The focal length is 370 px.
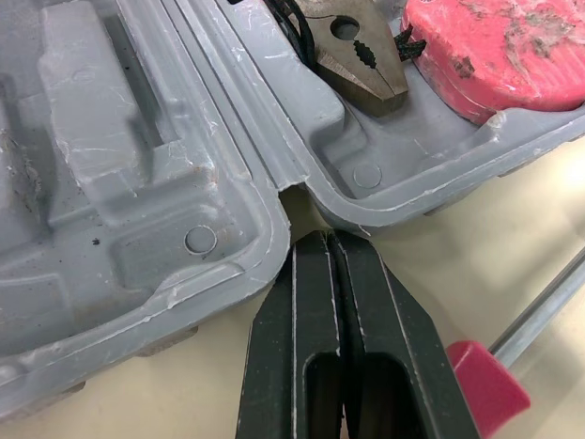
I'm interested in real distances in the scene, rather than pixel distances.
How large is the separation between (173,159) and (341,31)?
0.210ft

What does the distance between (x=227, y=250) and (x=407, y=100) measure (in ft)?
0.230

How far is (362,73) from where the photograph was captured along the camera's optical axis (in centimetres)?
10.4

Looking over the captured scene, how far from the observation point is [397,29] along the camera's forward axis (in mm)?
117

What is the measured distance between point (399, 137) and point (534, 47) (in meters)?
0.042

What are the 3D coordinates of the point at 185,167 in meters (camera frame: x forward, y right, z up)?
(0.094, -0.027, 0.013)

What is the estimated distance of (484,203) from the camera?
0.360 feet

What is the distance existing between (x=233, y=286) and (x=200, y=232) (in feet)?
0.094

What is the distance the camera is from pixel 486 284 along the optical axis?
0.100 metres

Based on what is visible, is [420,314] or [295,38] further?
[295,38]

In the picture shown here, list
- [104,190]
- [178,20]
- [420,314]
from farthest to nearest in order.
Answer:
1. [178,20]
2. [104,190]
3. [420,314]

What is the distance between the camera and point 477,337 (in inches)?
3.72

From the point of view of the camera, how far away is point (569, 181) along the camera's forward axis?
11.3 centimetres

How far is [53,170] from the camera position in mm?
98

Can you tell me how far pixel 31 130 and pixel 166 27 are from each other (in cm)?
4.8

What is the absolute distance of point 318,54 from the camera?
0.351 feet

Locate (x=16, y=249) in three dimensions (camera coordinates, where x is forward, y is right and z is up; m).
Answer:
(0.087, -0.066, -0.007)

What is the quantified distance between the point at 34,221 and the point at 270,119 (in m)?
0.062

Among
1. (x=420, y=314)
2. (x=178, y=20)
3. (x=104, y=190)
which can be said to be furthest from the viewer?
(x=178, y=20)

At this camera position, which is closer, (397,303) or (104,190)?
(397,303)

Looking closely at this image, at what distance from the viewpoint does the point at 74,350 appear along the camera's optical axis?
0.213 ft

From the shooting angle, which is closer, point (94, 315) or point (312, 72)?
point (94, 315)

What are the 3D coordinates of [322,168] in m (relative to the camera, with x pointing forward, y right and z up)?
(0.086, 0.007, 0.012)
